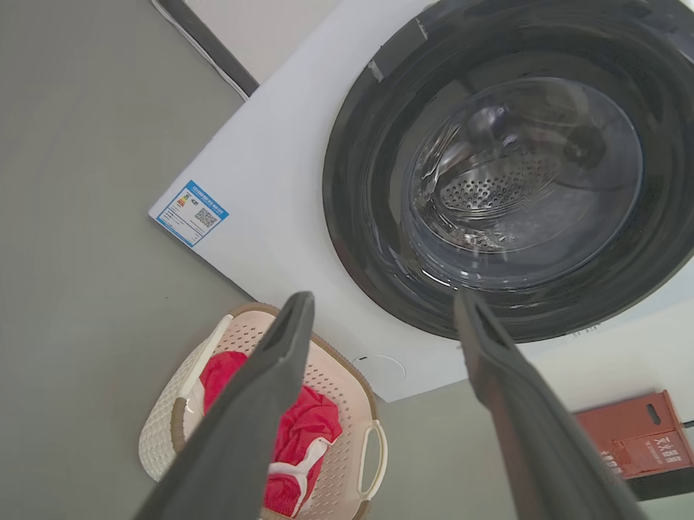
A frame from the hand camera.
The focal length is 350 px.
How far is the laundry basket at (340, 376) from me, looking through this camera? In meters, please. A rough figure will do.
0.58 metres
I'd like the distance from the camera to the red-brown box at (640, 433). In meters, please. A rough figure will do.
1.67 metres
Could you check which is nearer to the camera, point (36, 61) or point (645, 131)?
point (645, 131)
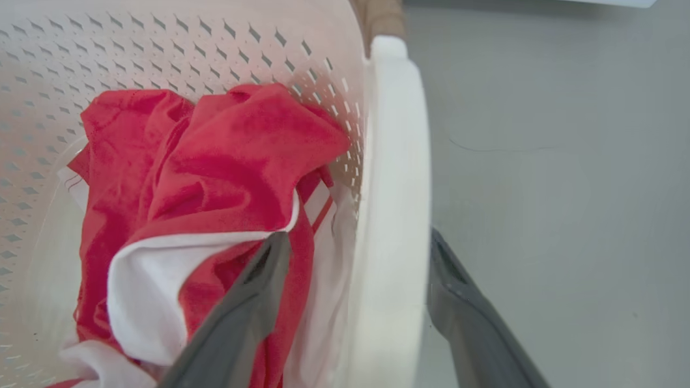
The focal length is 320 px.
How far is point (606, 114) from me, looking through this camera? In meters, please. A rough figure will do.
0.23 metres
I'd like the distance from the camera to point (663, 308). In meters, please. A rough figure will do.
0.19 metres
Could you check which is nearer to the camera, point (90, 51) or point (308, 371)?
point (308, 371)
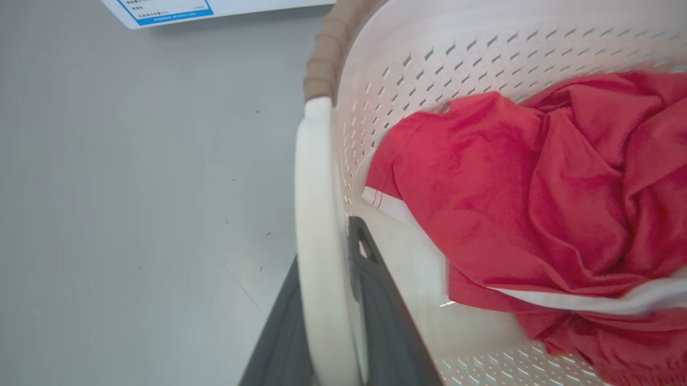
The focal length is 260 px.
How far is the floor at (134, 214) from me, looking through this camera? In meters, please. A rough figure will do.
0.23 metres
I'd like the distance from the camera to point (132, 124). In meters, please. A rough figure will do.
0.24 metres
Could you check which is nearer to the camera, point (239, 347) or point (549, 267)?
point (549, 267)
